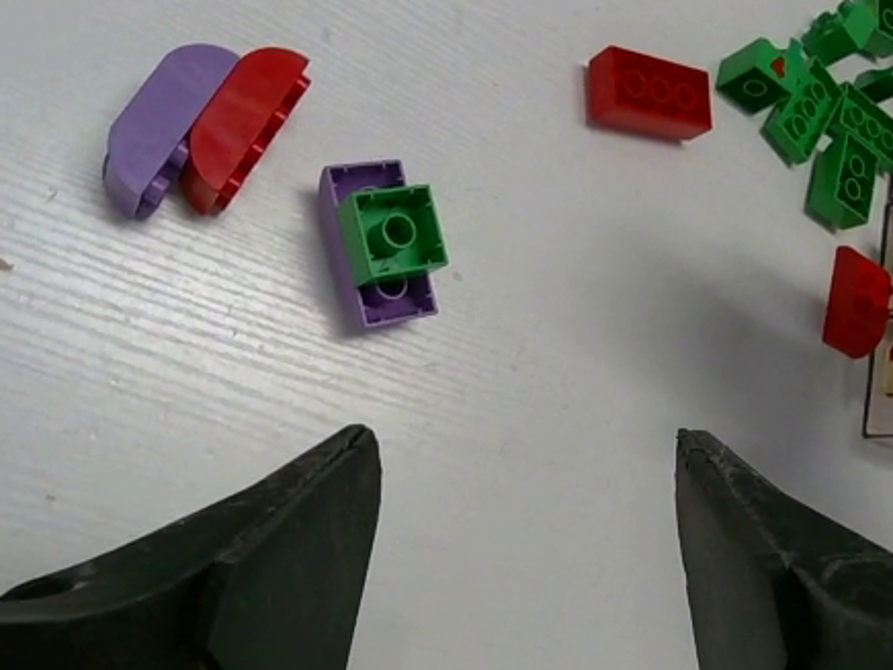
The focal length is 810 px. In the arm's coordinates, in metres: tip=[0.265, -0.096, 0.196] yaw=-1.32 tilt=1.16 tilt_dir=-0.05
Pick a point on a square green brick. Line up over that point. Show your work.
Square green brick: at (390, 224)
Where the gripper would land: (263, 475)
Gap right in the picture: about 0.031 m
Gap up in the picture: about 0.092 m
Picture right, in the arm's axes = (cos(yaw), sin(yaw)) = (cos(-1.32), sin(-1.32)) = (0.248, -0.969)
Picture up, in the arm's axes = (-sin(yaw), cos(yaw)) = (0.969, 0.248)
Move = gap right * picture right + gap up * picture up = 0.031 * (0.248, -0.969) + 0.092 * (0.969, 0.248) = (0.097, -0.007) m
New position = tip + move = (0.265, -0.096) + (0.097, -0.007) = (0.362, -0.103) m
Distance to move = sqrt(0.097^2 + (-0.007)^2) = 0.097 m
Lined up before the move (within 0.02 m)? 0.097 >= 0.02, so no
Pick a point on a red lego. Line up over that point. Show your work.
Red lego: at (640, 93)
Where the gripper would land: (263, 475)
Gap right in the picture: about 0.158 m
Gap up in the picture: about 0.188 m
Picture right, in the arm's axes = (cos(yaw), sin(yaw)) = (cos(-1.32), sin(-1.32)) = (0.248, -0.969)
Picture up, in the arm's axes = (-sin(yaw), cos(yaw)) = (0.969, 0.248)
Move = gap right * picture right + gap up * picture up = 0.158 * (0.248, -0.969) + 0.188 * (0.969, 0.248) = (0.221, -0.106) m
New position = tip + move = (0.265, -0.096) + (0.221, -0.106) = (0.486, -0.202) m
Distance to move = sqrt(0.221^2 + (-0.106)^2) = 0.245 m
Lined up before the move (within 0.02 m)? 0.245 >= 0.02, so no
